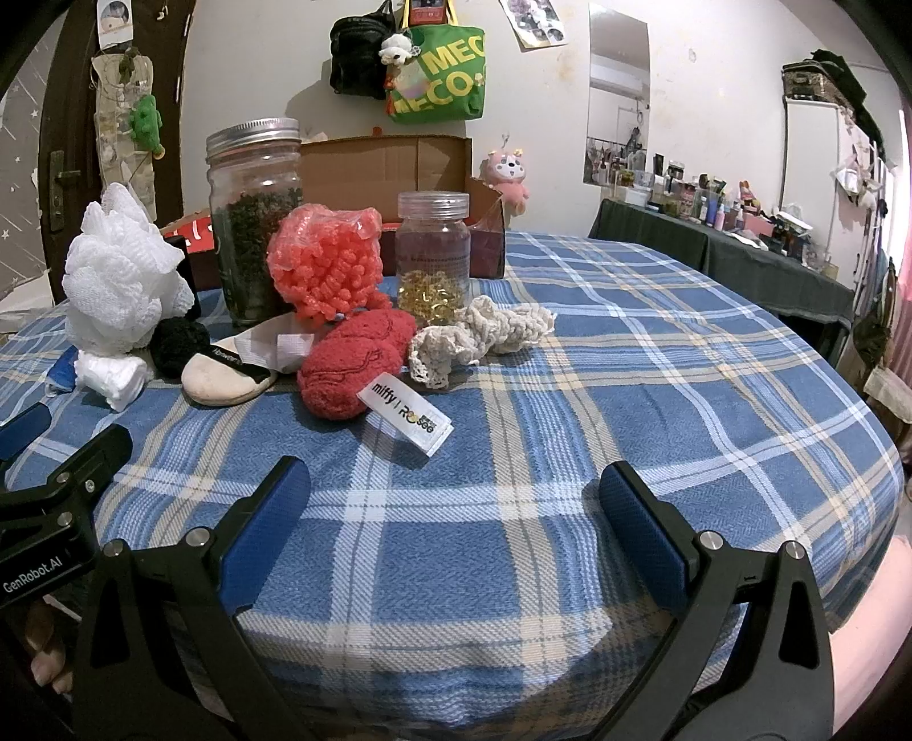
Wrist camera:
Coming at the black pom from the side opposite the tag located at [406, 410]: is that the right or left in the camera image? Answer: left
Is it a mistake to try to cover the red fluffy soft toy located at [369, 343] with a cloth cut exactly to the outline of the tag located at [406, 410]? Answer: yes
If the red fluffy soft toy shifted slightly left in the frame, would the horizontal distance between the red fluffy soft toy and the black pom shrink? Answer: yes
